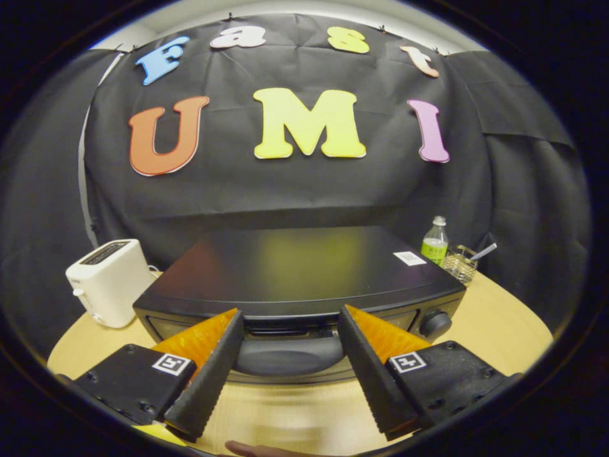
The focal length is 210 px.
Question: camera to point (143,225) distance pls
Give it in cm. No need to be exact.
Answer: The distance from the camera to point (143,225) is 53 centimetres.

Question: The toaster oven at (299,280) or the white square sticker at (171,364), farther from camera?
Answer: Seen from the camera, of the toaster oven at (299,280) and the white square sticker at (171,364) the further one is the toaster oven.

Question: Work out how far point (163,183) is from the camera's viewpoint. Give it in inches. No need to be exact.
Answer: The distance between the lens and point (163,183) is 20 inches.

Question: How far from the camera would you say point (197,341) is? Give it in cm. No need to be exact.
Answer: Point (197,341) sits 9 centimetres from the camera.

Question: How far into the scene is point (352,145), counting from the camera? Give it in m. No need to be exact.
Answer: The depth of point (352,145) is 0.59 metres.

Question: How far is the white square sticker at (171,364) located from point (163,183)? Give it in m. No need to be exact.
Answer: The straight-line distance between the white square sticker at (171,364) and point (163,183) is 0.64 metres.

